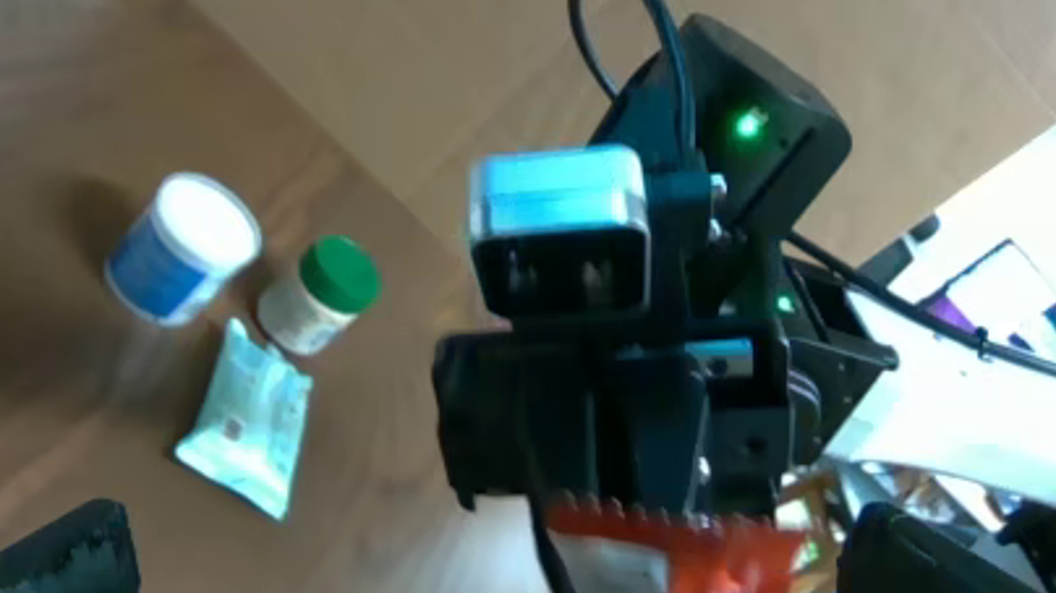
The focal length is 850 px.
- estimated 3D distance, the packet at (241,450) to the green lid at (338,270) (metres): 0.163
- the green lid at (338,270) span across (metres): 0.064
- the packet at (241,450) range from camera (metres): 0.565
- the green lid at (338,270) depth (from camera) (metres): 0.667
